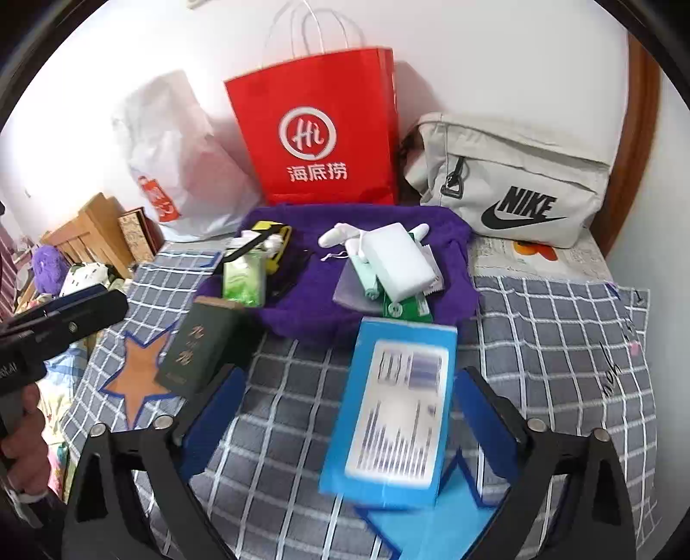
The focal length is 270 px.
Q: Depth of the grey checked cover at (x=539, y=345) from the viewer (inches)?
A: 9.9
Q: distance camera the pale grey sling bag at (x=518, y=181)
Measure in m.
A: 0.289
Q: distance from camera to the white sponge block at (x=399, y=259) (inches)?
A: 10.9
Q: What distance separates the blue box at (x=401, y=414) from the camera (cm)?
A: 18.3
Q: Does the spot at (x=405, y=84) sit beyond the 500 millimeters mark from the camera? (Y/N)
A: N
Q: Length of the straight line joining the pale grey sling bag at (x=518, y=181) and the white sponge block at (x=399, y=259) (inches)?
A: 8.4
